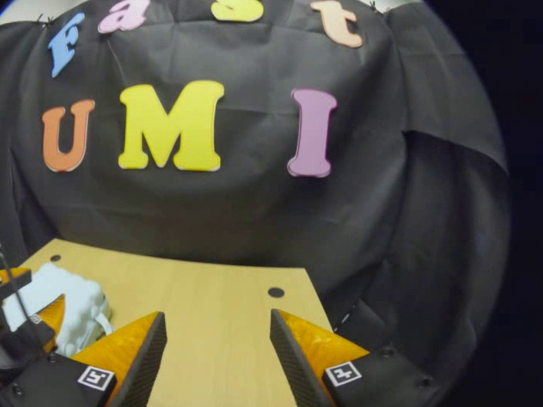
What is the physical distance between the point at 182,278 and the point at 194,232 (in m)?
0.19

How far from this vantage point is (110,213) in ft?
2.53

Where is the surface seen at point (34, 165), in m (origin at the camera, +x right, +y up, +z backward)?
(-1.081, 0.228, -0.705)

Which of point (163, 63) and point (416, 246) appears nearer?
point (163, 63)

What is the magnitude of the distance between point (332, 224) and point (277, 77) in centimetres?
63.2

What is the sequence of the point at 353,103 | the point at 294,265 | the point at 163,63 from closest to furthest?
the point at 163,63, the point at 353,103, the point at 294,265

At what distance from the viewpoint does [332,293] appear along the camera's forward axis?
3.421 ft

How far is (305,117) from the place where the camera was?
0.75m

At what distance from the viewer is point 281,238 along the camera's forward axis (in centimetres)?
87.9

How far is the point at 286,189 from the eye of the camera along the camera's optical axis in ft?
2.67

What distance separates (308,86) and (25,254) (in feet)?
5.48

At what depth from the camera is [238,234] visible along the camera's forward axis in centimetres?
84.1

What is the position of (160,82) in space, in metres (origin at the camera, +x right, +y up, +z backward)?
(-0.338, 0.467, -0.647)

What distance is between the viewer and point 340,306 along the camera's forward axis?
1.10 metres

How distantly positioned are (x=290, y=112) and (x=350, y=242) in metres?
0.60

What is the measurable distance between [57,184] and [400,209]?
153.3cm

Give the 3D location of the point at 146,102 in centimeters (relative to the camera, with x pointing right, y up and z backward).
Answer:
(-38.9, 39.1, -65.7)

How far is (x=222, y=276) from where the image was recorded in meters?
0.79

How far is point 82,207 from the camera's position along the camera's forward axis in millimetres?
765

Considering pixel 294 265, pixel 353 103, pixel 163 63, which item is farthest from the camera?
pixel 294 265

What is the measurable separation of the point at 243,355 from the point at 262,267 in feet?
1.49

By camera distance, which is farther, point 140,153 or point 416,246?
point 416,246

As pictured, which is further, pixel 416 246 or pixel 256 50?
pixel 416 246
